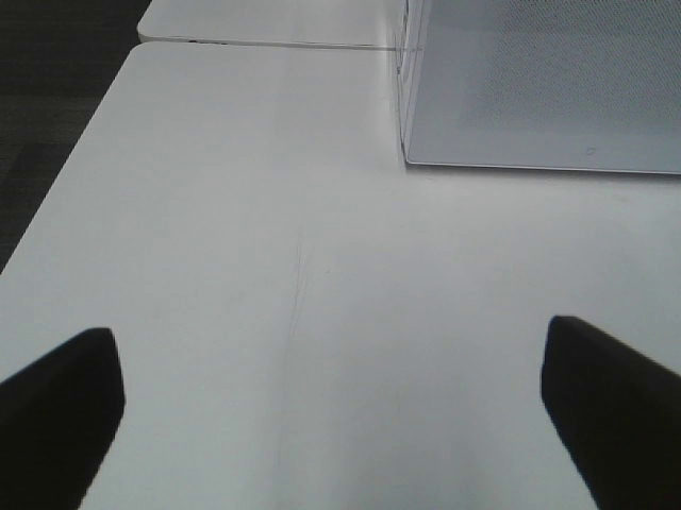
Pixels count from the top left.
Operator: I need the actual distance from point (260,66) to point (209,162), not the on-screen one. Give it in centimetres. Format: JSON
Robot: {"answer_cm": 18.8}
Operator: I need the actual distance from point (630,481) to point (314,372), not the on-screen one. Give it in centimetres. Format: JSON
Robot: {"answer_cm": 30.8}
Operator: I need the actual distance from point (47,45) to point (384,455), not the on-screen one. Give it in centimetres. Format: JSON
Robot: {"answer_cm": 284.0}
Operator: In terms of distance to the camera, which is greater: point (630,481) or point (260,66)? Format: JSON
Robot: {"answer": "point (260,66)"}
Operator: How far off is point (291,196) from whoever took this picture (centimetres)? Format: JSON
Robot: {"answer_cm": 51.2}
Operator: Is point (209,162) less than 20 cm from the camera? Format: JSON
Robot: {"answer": false}
